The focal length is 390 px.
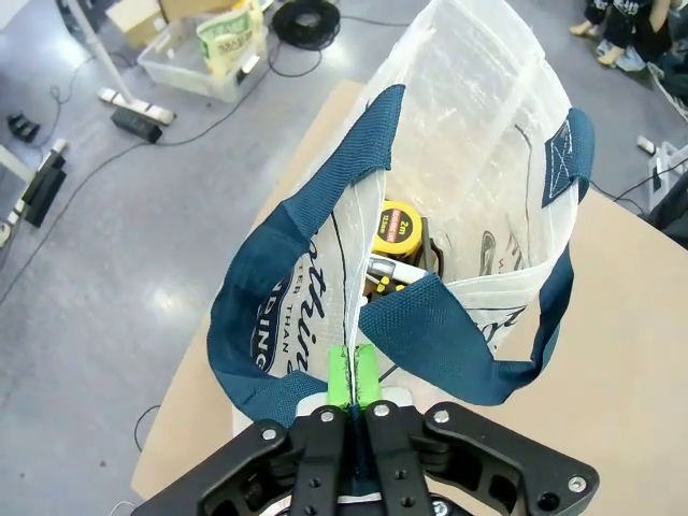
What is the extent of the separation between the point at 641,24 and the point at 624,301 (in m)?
2.398

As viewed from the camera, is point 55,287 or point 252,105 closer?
point 55,287

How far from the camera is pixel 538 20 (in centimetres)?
184.9

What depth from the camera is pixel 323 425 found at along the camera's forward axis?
0.325 ft

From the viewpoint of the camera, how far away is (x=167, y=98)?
1545 millimetres

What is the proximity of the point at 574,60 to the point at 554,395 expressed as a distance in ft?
7.206

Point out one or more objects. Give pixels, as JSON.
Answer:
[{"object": "bag", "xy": [473, 140]}, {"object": "navy strap", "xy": [430, 332]}]

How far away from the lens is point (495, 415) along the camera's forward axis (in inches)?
15.19

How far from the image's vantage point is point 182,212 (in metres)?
1.375

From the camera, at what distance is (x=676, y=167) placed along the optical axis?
1.371m

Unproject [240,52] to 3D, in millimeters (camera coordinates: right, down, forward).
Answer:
(-449, -919, 1491)

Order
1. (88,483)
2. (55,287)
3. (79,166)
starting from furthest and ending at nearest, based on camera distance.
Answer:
(79,166) → (55,287) → (88,483)

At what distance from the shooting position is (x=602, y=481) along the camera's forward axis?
35.9 centimetres

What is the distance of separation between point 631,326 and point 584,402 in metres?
0.126

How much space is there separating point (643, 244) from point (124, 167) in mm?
1715

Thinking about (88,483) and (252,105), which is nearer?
(88,483)

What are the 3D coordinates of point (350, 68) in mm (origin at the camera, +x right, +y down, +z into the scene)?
(33, -885, 1624)

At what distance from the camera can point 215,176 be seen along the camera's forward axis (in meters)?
1.422
